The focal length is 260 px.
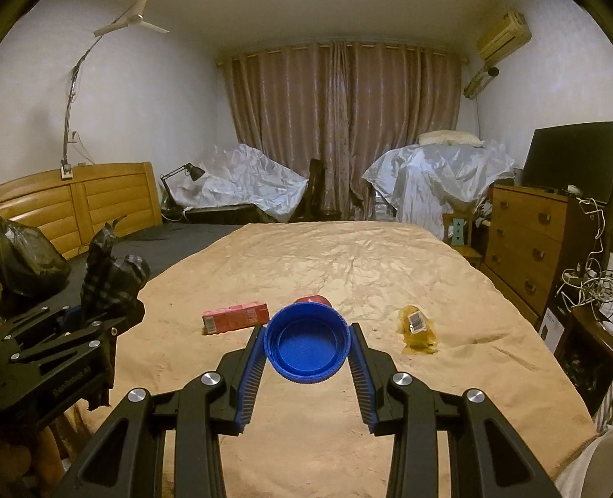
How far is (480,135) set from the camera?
6.890 feet

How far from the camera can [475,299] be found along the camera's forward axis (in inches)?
20.51

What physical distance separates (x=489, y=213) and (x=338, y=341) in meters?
1.99

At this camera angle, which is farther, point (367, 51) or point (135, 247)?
point (367, 51)

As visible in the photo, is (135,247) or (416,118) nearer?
(135,247)

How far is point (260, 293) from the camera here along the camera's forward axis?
64.4 cm

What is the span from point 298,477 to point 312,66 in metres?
3.11

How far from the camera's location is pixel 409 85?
220.8 cm

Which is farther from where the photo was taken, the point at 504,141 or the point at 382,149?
the point at 382,149

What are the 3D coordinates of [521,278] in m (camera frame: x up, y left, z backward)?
(-0.143, -1.219, -1.046)

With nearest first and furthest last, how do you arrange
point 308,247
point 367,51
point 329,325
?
1. point 329,325
2. point 308,247
3. point 367,51

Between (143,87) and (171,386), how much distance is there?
7.340ft

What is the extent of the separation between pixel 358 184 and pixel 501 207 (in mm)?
1507

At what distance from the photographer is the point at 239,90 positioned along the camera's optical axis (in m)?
2.53

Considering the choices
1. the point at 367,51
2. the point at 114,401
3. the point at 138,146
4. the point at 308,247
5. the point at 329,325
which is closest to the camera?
the point at 329,325

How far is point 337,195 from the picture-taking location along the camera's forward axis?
262.3 centimetres

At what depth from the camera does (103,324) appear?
0.11m

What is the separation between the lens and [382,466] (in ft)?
0.63

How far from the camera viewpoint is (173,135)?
1975 mm

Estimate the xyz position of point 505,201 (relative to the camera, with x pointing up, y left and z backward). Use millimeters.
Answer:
(337, -1294, -1260)

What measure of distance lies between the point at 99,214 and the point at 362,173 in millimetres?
2405

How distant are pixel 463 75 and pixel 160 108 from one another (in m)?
3.27

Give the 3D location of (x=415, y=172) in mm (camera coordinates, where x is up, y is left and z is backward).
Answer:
(635, -882, -1865)
